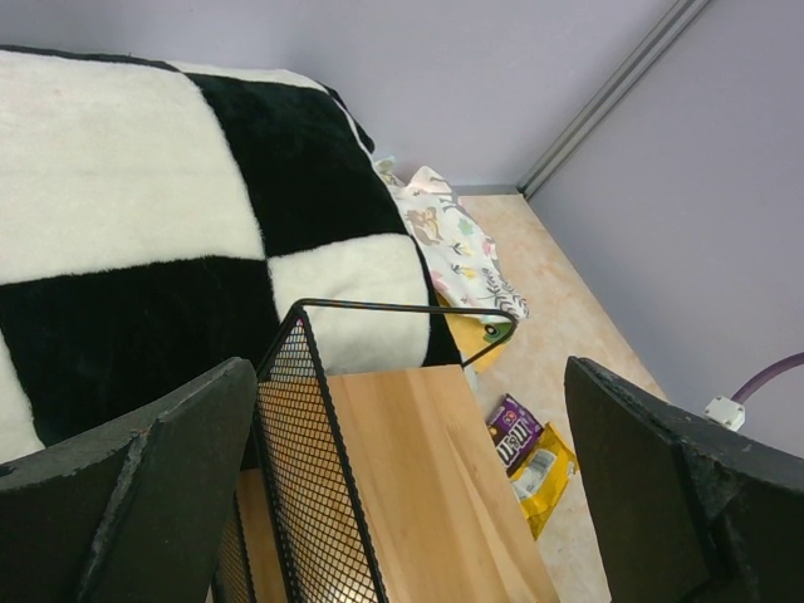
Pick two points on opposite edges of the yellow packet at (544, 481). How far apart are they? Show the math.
Physical size ≈ 5.2 cm
Opposite edges: (518, 467), (563, 492)
Apparent size = √((563 − 518)² + (492 − 467)²) = 51 px
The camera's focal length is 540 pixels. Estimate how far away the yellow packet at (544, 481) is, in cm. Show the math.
Distance = focal length × physical size ÷ apparent size = 540 × 5.2 ÷ 51 = 55.1 cm
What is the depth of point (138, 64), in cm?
36.6
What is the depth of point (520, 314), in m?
0.684
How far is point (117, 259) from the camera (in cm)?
28.9
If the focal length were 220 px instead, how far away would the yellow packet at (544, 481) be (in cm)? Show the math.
Distance = focal length × physical size ÷ apparent size = 220 × 5.2 ÷ 51 = 22.4 cm
